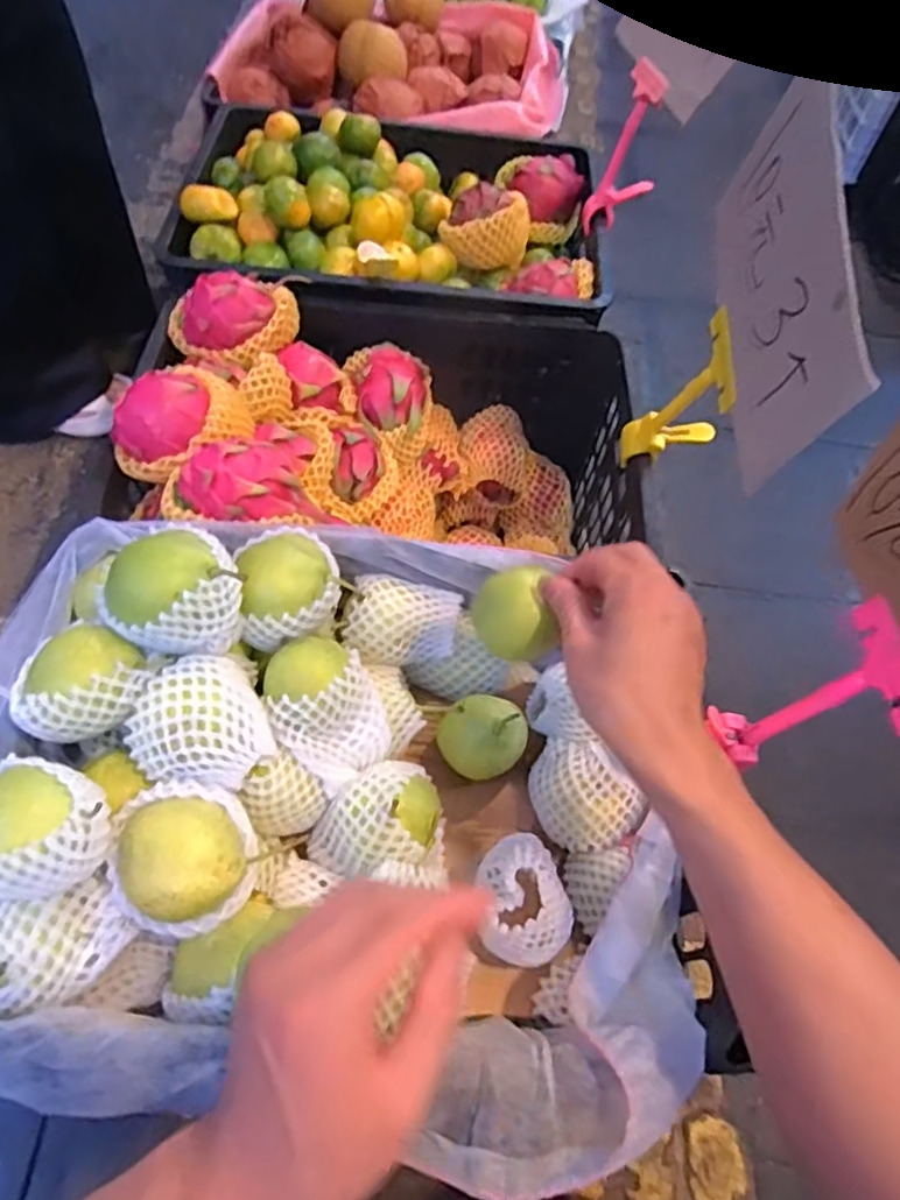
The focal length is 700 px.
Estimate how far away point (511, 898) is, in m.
0.418
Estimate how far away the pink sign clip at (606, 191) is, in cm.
78.5
